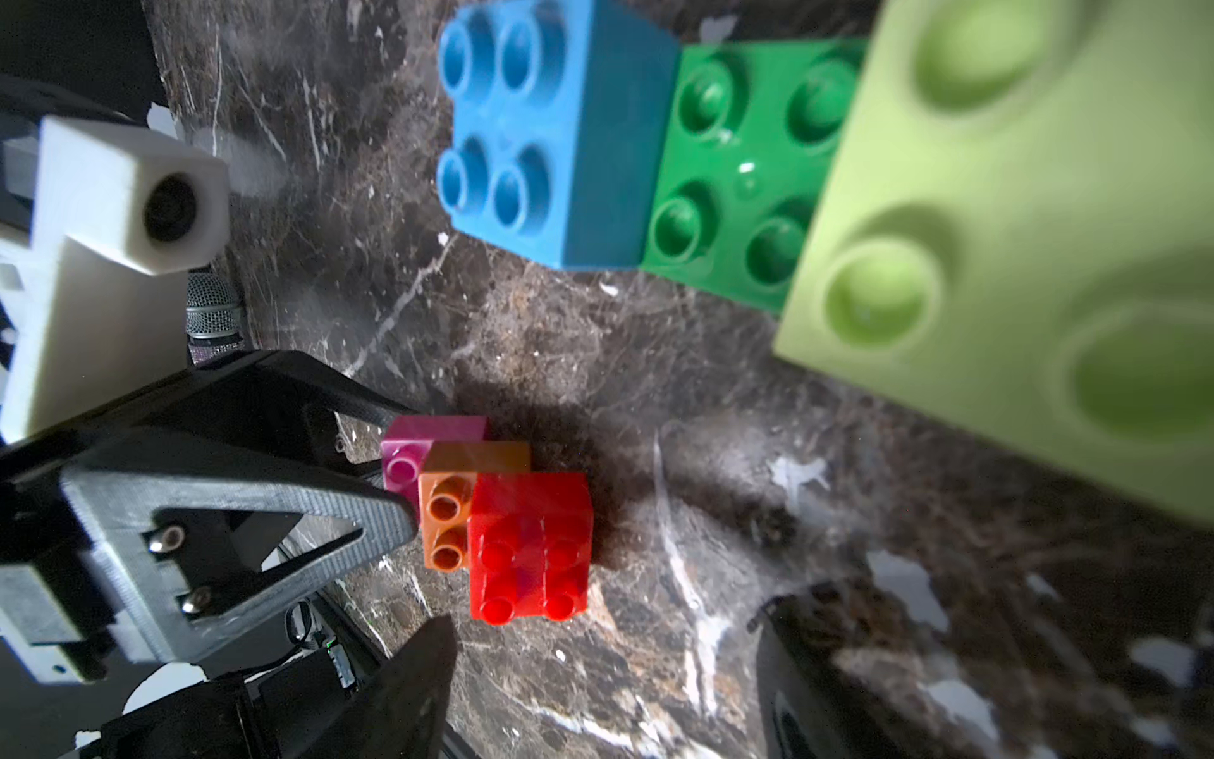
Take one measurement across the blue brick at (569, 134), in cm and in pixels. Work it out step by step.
Physical size ≈ 3.7 cm
Edge pixels: (453, 133), (664, 136)
Size in the image = √((664 − 453)² + (136 − 133)²) = 211 px
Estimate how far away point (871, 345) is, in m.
0.036
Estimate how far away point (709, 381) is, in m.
0.094
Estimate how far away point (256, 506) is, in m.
0.118
